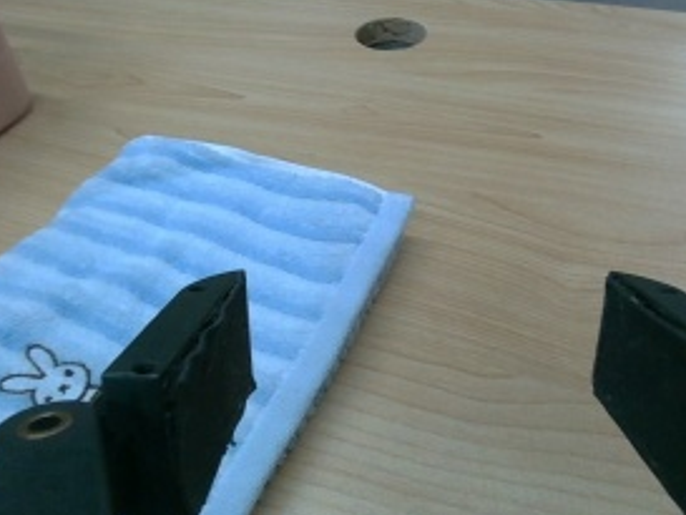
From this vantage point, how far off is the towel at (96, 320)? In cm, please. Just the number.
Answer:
20.4
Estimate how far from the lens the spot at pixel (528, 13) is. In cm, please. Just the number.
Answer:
39.3
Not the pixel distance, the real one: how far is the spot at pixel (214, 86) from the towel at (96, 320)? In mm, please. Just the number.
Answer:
194
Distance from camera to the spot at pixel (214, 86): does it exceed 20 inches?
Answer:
No.
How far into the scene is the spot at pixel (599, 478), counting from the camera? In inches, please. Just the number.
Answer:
6.5
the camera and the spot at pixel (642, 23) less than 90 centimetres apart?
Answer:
Yes.
